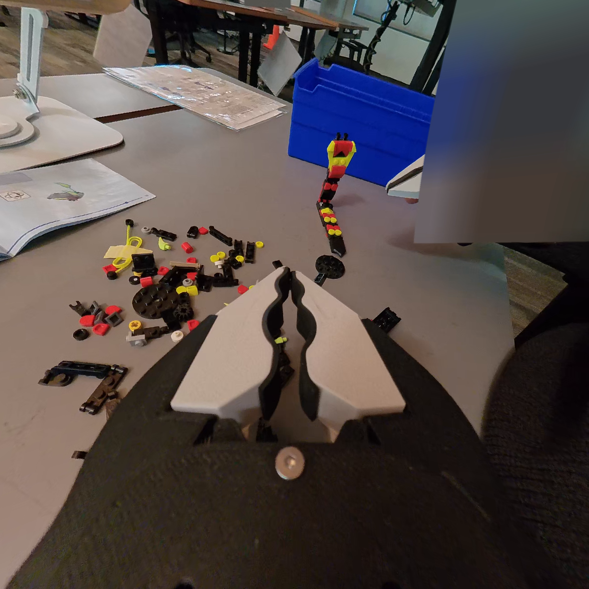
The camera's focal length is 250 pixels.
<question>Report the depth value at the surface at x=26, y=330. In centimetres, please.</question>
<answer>16.2 cm</answer>
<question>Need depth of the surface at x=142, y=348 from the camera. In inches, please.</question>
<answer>6.7 in</answer>
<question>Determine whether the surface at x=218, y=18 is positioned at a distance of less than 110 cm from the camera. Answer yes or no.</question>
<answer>no</answer>
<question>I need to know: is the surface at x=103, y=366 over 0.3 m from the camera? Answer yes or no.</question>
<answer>no</answer>
